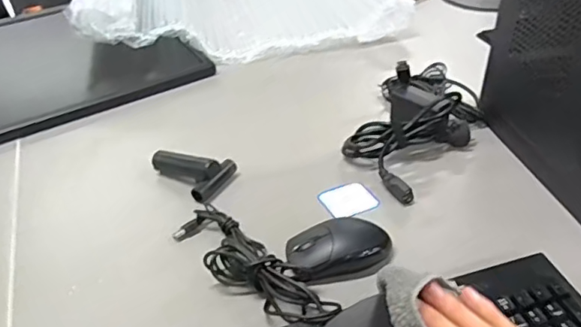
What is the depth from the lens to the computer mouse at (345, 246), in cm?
53.6
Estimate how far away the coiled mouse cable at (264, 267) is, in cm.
52.5
